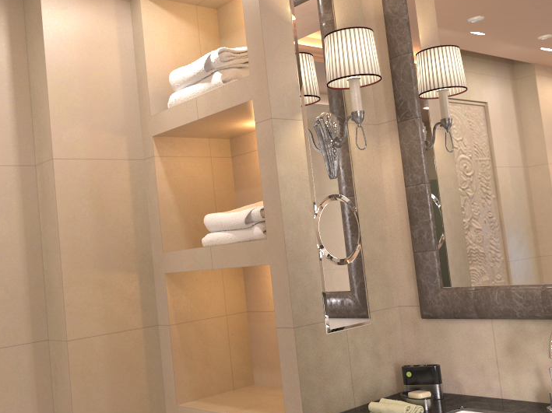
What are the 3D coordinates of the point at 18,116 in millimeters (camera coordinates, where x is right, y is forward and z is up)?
(-948, 2520, 332)

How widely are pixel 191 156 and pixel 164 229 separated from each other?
0.32 m

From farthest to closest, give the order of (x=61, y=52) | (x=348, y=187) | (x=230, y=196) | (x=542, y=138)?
1. (x=230, y=196)
2. (x=61, y=52)
3. (x=348, y=187)
4. (x=542, y=138)

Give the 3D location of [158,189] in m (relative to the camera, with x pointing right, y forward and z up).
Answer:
(-0.45, 2.62, 0.07)

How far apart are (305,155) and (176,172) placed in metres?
0.69

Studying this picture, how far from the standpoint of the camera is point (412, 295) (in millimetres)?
2360

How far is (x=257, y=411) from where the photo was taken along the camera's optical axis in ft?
7.68

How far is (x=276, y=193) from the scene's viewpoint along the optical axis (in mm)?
2109

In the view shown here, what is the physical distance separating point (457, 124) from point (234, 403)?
1248mm

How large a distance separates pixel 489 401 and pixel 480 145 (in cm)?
77

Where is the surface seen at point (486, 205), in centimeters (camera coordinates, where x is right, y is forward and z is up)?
(64, 212, 0)

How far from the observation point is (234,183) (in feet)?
9.39

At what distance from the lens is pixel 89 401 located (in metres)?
2.42

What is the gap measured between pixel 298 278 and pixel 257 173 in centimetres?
75

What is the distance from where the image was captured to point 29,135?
2.54 metres

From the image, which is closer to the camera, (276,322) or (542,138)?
(542,138)

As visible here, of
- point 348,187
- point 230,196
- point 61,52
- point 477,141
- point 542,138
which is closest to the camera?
point 542,138

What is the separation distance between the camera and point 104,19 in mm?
2635

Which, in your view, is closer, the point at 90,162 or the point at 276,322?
the point at 276,322

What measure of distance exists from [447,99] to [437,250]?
0.49m

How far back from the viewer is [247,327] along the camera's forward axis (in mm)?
2824

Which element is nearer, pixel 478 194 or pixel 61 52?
pixel 478 194

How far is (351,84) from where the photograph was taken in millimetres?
2162
